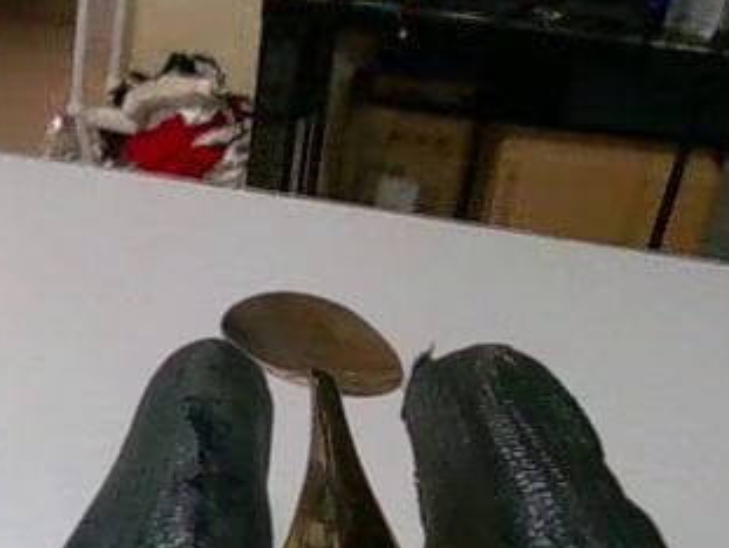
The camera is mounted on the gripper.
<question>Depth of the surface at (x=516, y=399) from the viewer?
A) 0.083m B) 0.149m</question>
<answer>A) 0.083m</answer>
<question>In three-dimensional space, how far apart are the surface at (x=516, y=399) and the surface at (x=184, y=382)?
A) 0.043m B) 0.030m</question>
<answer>B) 0.030m</answer>
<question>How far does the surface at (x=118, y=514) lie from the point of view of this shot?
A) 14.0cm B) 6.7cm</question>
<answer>B) 6.7cm</answer>
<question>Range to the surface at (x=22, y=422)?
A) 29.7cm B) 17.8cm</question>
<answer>A) 29.7cm</answer>
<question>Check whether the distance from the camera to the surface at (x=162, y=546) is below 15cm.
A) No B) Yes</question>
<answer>B) Yes</answer>
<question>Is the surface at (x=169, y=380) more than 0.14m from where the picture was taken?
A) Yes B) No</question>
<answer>B) No</answer>
